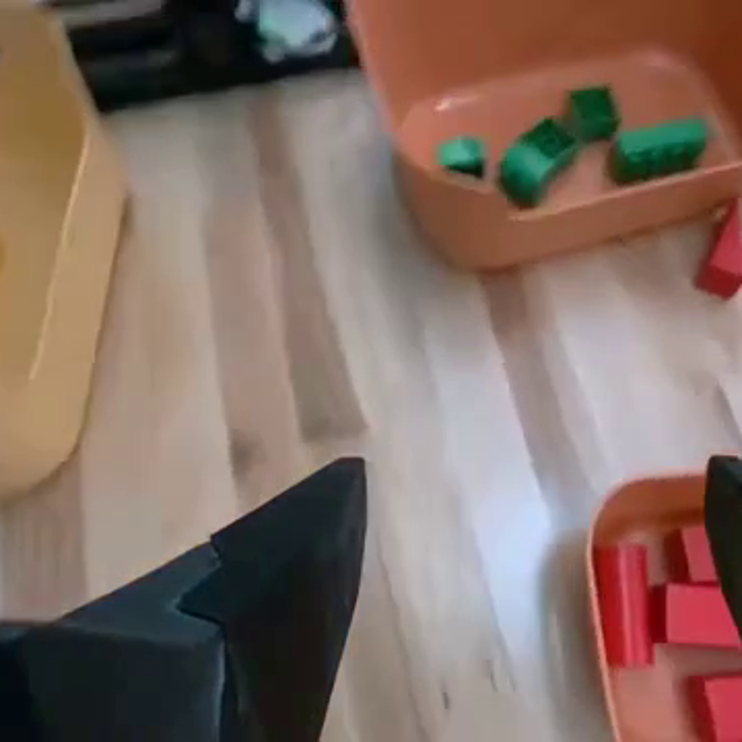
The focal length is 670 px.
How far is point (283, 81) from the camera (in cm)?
50.9
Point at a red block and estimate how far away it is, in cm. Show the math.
Position in the image: (619, 559)
Edge pixels: (618, 545), (626, 666)
Apparent size = sqrt((626 - 618)**2 + (666 - 545)**2) = 121 px
Actual size ~ 6.0 cm
Distance = focal length * actual size / apparent size = 670 * 6.0 / 121 = 33.2 cm
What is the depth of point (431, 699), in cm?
35.4
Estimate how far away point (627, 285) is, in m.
0.448
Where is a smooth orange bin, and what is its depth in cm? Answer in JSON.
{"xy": [473, 62], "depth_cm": 48.2}
